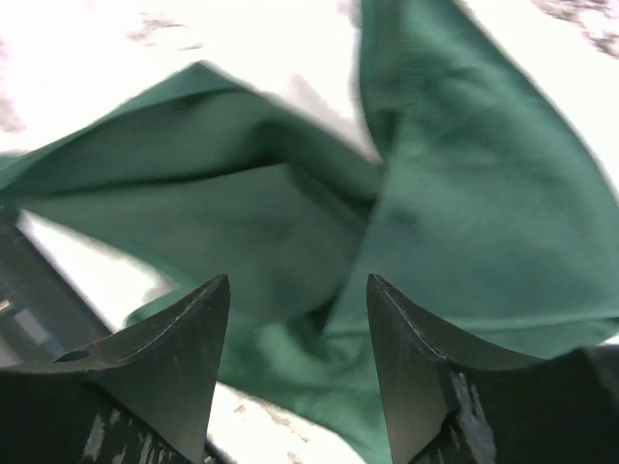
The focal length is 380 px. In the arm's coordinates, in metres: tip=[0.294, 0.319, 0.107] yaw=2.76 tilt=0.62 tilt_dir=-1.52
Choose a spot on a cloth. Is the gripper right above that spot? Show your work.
Cloth: at (486, 215)
Where the gripper would land: (325, 246)
Error right in the picture ~ 0.073 m
Error up in the picture ~ 0.020 m
Picture right, in the arm's axes = (cos(yaw), sin(yaw)) = (cos(2.76), sin(2.76)) = (-0.928, 0.372)
Picture up, in the arm's axes = (-sin(yaw), cos(yaw)) = (-0.372, -0.928)
Move = error right * picture right + error up * picture up = 0.073 * (-0.928, 0.372) + 0.020 * (-0.372, -0.928) = (-0.075, 0.009) m
Target = tip + move = (0.294, 0.319) + (-0.075, 0.009) = (0.219, 0.328) m
Distance to move = sqrt((-0.075)**2 + 0.009**2) = 0.076 m
Lined up (within 0.02 m)? 0.076 >= 0.02, so no
